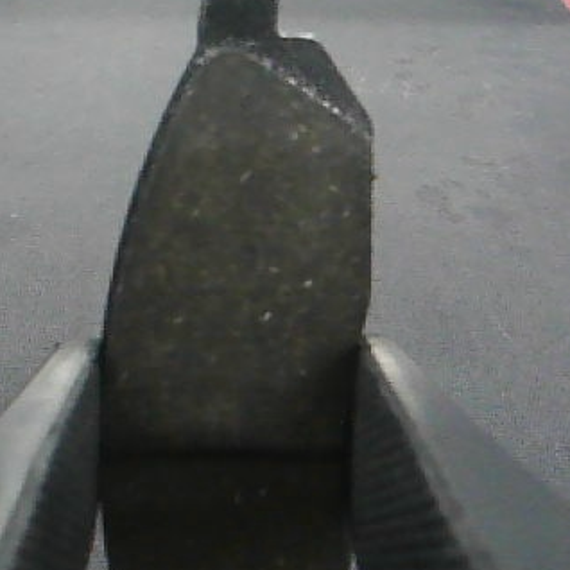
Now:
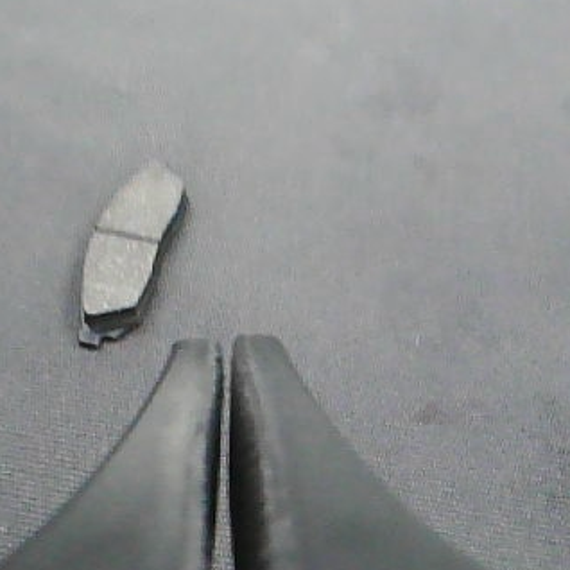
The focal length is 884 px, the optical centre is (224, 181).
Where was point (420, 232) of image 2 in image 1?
hidden
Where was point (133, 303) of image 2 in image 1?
hidden
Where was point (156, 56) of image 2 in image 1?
[46, 188]
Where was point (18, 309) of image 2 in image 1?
out of view
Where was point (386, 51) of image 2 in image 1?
hidden
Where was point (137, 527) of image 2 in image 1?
on the gripper
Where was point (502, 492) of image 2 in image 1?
hidden
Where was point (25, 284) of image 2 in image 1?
out of view
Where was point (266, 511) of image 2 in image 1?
on the gripper
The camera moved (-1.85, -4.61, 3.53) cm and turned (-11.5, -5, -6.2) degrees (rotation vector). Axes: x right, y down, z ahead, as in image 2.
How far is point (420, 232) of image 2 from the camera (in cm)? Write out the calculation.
In image 1: hidden, so can't triangulate
Depth by eye ~ 45.6 cm
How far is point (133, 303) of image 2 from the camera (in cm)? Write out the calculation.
In image 1: hidden, so can't triangulate
Depth by eye ~ 39.9 cm
